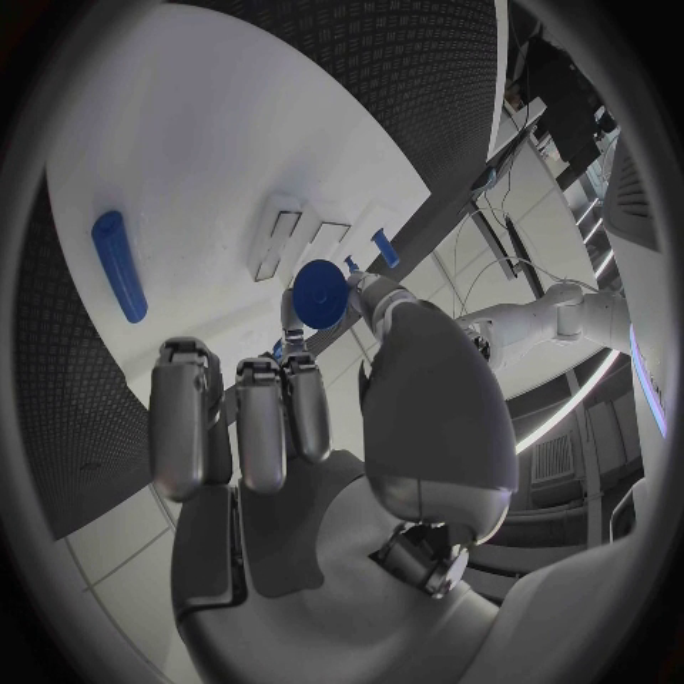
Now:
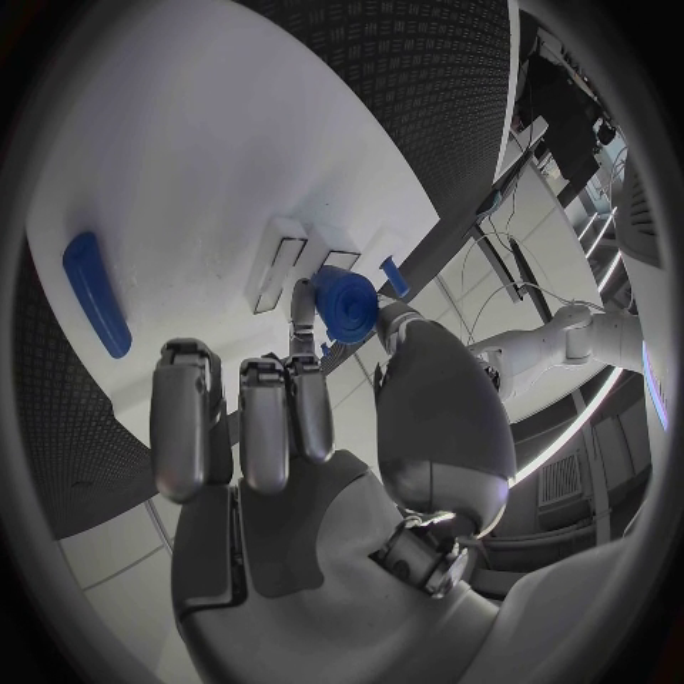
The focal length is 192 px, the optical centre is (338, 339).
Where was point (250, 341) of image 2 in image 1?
[250, 308]
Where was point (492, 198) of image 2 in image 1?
[487, 175]
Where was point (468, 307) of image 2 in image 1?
[462, 282]
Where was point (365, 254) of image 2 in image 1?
[356, 226]
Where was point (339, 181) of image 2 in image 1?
[330, 161]
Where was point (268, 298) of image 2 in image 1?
[267, 267]
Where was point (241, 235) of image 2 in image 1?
[244, 211]
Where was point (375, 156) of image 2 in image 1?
[362, 136]
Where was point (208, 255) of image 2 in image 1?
[215, 229]
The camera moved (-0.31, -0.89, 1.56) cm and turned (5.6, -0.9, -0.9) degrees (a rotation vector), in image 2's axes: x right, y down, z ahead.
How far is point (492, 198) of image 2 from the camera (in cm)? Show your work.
Same point in image 1: (487, 175)
Lens distortion: too large to triangulate
Depth ≈ 39.8 cm
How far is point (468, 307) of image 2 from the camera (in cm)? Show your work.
Same point in image 1: (462, 282)
Lens distortion: too large to triangulate
Depth ≈ 129.2 cm
